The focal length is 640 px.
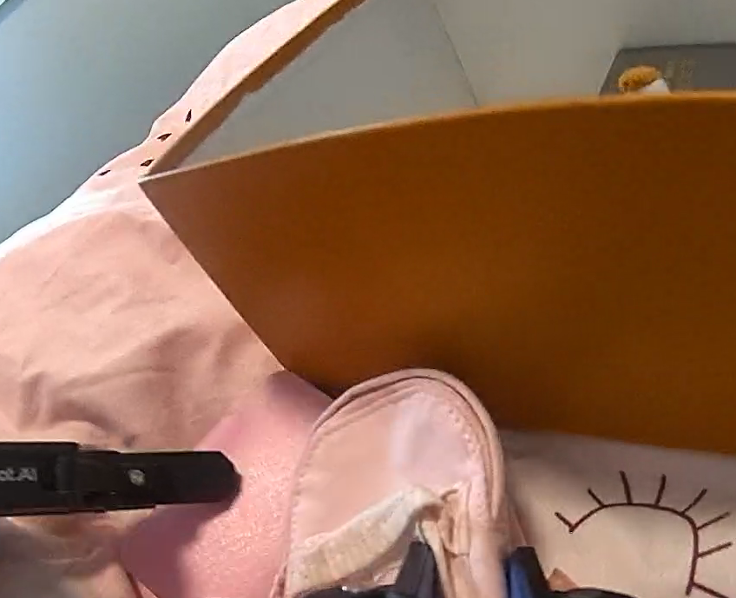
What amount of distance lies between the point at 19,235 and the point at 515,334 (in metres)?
0.351

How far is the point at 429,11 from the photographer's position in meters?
0.334

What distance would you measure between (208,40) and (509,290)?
1.521m

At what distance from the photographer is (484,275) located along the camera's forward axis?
0.538ft

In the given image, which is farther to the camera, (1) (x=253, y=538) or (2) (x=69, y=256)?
(2) (x=69, y=256)

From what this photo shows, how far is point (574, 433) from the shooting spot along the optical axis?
0.199 metres

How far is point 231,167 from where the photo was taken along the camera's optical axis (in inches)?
7.13

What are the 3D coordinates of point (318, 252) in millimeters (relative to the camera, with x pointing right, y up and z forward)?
(-15, 14, 191)

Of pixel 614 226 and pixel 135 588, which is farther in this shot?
pixel 135 588

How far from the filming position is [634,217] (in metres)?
0.127

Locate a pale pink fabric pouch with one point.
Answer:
[399,466]

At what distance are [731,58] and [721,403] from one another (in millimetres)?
189

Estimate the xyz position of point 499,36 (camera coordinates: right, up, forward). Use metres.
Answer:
(0.066, 0.146, 0.334)

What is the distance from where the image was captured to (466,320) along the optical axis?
0.182 metres

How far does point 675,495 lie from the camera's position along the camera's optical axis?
17.3cm

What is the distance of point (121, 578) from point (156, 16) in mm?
1447

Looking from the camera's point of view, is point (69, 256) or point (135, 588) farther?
point (69, 256)

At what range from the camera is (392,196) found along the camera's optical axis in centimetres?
15.9
